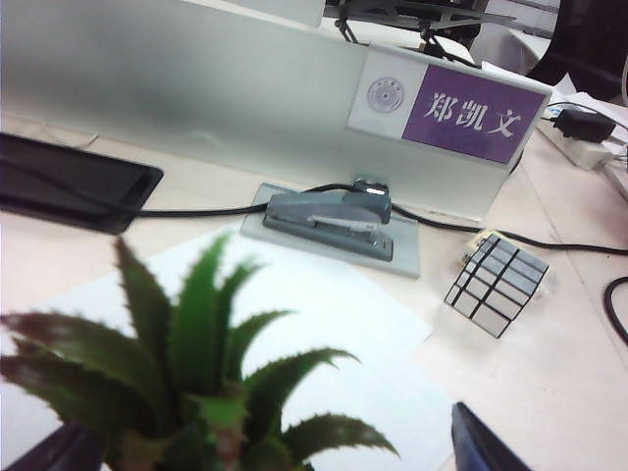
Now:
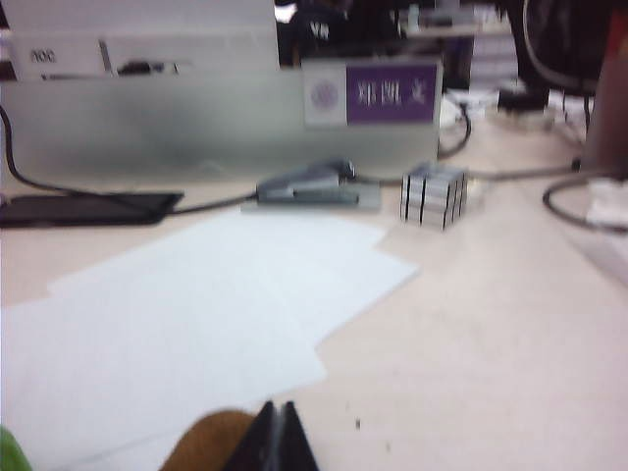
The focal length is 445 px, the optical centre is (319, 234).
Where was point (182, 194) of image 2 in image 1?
[160, 173]
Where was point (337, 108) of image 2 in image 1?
[396, 113]
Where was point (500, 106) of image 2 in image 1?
[557, 124]
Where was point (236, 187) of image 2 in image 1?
[236, 180]
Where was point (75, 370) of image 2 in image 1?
out of view
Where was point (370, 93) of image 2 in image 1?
[446, 109]
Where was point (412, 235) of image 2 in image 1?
[460, 339]
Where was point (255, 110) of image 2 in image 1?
[284, 85]
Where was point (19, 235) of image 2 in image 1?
out of view
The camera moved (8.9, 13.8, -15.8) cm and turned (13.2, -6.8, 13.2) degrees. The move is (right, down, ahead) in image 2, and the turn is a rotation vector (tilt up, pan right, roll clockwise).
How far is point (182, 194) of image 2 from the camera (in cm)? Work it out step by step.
Match in image 1: (160, 173)
Lens distortion: small
With the camera's turn undone = (160, 173) rotated by (-13.2, 6.8, -13.2) degrees = (219, 306)
Disparity in y = 306 - 194 = 112 px
Pixels from centre = 306 - 234 = 72 px
Depth = (focal length × move down - pixels from centre × move ahead) / disparity = (445 × 13.8 - 72 × (-15.8)) / 112 = (6141 - (-1137.6)) / 112 = 7278.6 / 112 = 65.0 cm
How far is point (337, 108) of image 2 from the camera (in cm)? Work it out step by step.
Match in image 1: (396, 113)
Lens distortion: small
With the camera's turn undone = (396, 113) rotated by (-13.2, 6.8, -13.2) degrees = (429, 196)
Disparity in x = 429 - 337 = 92 px
Pixels from centre = 429 - 319 = 110 px
Depth = (focal length × move right - pixels from centre × move ahead) / disparity = (445 × 8.9 - 110 × (-15.8)) / 92 = (3960.5 - (-1738)) / 92 = 5698.5 / 92 = 61.9 cm
